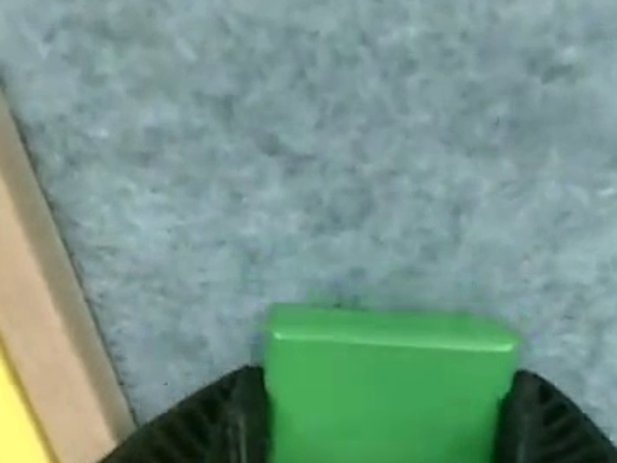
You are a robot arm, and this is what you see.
Please report the distance between the lens and point [524, 106].
1: 54.4 cm
2: 17.8 cm
3: 31.1 cm
4: 10.2 cm
4
Please report the distance between the lens and point [263, 263].
1: 23.6 cm
2: 11.4 cm
2
Please report the distance between the lens and point [543, 387].
1: 11.0 cm
2: 2.4 cm
3: 5.1 cm
4: 1.1 cm
1
Please report the distance between the lens and point [175, 59].
1: 10.1 cm
2: 20.0 cm
1
Please report the distance between the lens and point [438, 232].
1: 5.8 cm
2: 1.6 cm
3: 3.0 cm
4: 11.0 cm
4
